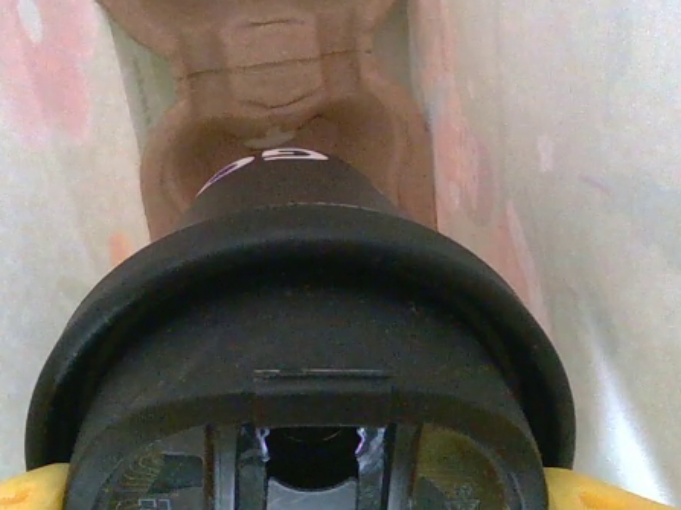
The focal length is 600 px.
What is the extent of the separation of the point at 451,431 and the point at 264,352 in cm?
2.4

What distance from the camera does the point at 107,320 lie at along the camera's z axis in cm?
7.7

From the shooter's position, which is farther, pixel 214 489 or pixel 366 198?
pixel 366 198

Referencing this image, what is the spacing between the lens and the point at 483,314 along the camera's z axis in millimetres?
85

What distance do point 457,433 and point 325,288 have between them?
0.080ft

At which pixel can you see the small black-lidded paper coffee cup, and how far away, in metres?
[300, 360], 0.068 metres

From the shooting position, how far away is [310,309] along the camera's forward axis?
76 mm

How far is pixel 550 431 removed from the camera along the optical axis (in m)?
0.094

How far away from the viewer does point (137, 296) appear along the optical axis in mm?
76

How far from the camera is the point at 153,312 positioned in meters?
0.079

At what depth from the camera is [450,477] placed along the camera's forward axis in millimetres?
75

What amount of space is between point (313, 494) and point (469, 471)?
20 millimetres

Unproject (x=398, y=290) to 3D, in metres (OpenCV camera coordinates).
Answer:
(0.008, 0.005, 0.083)

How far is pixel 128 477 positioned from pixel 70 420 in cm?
1.9

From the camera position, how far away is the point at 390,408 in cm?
6.7

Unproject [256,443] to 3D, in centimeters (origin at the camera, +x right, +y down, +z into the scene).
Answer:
(-1.0, 2.3, 7.1)

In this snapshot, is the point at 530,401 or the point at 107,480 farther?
the point at 530,401

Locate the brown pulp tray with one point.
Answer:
[271,101]

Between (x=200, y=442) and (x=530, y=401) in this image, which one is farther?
(x=530, y=401)
